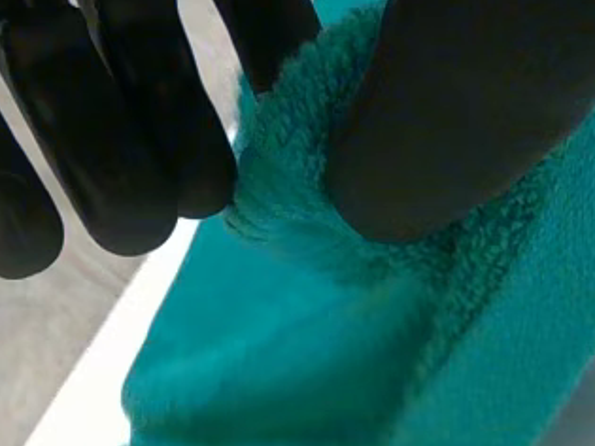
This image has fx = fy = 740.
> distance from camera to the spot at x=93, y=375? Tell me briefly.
0.549 m.
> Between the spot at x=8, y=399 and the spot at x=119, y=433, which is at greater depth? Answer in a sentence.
The spot at x=8, y=399 sits farther back.
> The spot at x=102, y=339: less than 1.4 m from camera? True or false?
true
